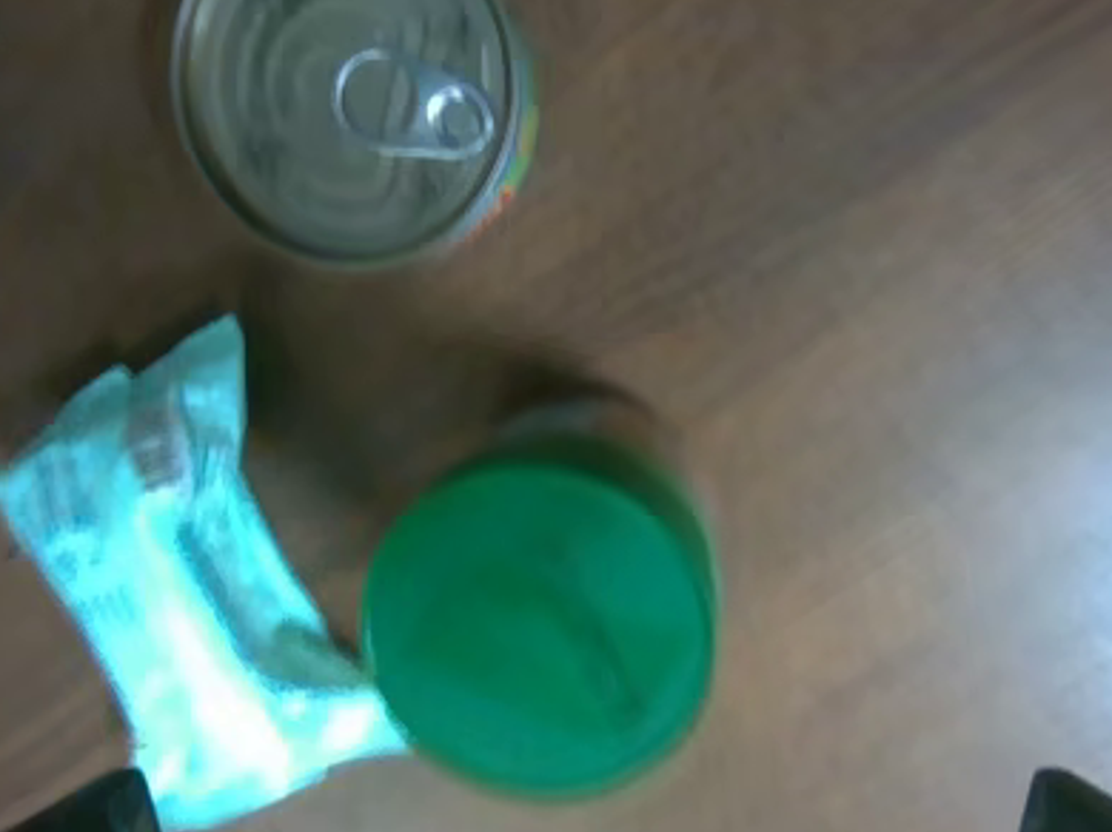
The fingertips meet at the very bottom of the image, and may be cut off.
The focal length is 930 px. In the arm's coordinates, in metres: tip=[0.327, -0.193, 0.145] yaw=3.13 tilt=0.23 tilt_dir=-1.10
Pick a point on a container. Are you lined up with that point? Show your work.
Container: pixel (540, 579)
Where the gripper would land: (637, 592)
Gap right in the image ≈ -0.017 m
Gap up in the image ≈ 0.002 m
Image right, in the arm's axes = (cos(yaw), sin(yaw)) = (cos(3.13), sin(3.13)) = (-1.000, 0.012)
Image up, in the arm's axes = (-sin(yaw), cos(yaw)) = (-0.012, -1.000)
Move = gap right × image right + gap up × image up = -0.017 × (-1.000, 0.012) + 0.002 × (-0.012, -1.000) = (0.017, -0.002) m
Target = tip + move = (0.327, -0.193) + (0.017, -0.002) = (0.344, -0.195) m
Distance to move = √(0.017² + (-0.002)²) = 0.017 m
Lined up (within 0.02 m)? 0.017 < 0.02, so yes
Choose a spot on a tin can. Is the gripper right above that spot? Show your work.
Tin can: pixel (352, 69)
Where the gripper would land: (637, 592)
Gap right in the image ≈ -0.065 m
Gap up in the image ≈ 0.096 m
Image right, in the arm's axes = (cos(yaw), sin(yaw)) = (cos(3.13), sin(3.13)) = (-1.000, 0.012)
Image up, in the arm's axes = (-sin(yaw), cos(yaw)) = (-0.012, -1.000)
Move = gap right × image right + gap up × image up = -0.065 × (-1.000, 0.012) + 0.096 × (-0.012, -1.000) = (0.064, -0.097) m
Target = tip + move = (0.327, -0.193) + (0.064, -0.097) = (0.391, -0.290) m
Distance to move = √(0.064² + (-0.097)²) = 0.116 m
Lined up (within 0.02 m)? 0.116 ≥ 0.02, so no
